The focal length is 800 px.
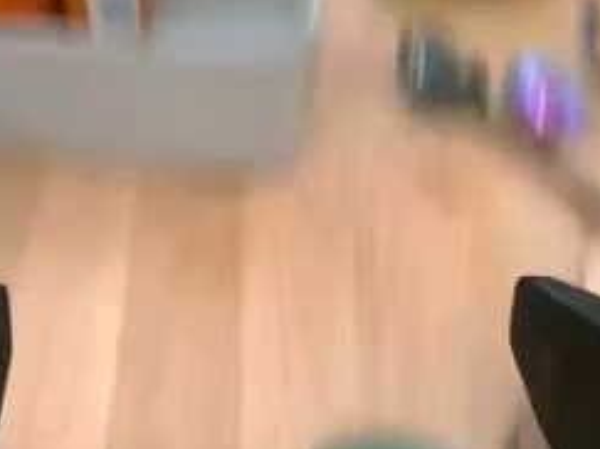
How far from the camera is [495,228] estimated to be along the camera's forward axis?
13.78 inches

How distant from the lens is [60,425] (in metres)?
0.287

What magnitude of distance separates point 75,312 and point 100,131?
8.5 cm

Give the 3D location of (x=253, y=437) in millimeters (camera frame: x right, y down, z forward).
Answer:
(-18, 75, 288)

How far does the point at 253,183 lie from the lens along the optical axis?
14.31 inches

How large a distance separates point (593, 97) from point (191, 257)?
210 mm

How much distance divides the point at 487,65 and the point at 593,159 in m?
0.074

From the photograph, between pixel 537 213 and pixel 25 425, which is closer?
pixel 25 425

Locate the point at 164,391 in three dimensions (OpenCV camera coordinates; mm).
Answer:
(-51, 62, 298)

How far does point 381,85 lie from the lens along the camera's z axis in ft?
1.333

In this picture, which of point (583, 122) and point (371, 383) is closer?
point (371, 383)

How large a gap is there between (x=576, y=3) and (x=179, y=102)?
242 millimetres

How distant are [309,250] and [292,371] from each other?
0.187 feet

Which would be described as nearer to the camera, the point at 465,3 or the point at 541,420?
the point at 541,420

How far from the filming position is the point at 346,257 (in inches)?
13.33

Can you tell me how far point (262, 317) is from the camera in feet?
1.046

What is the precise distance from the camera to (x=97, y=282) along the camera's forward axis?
1.070 ft

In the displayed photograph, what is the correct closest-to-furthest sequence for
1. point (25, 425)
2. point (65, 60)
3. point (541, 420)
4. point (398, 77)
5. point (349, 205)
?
point (541, 420) → point (25, 425) → point (65, 60) → point (349, 205) → point (398, 77)

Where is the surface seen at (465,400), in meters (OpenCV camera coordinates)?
(0.057, 0.062, 0.300)

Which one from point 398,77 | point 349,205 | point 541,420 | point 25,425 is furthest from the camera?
point 398,77

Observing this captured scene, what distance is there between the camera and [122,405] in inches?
11.53

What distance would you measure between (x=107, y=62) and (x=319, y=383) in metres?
0.150

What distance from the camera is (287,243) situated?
34.2 centimetres
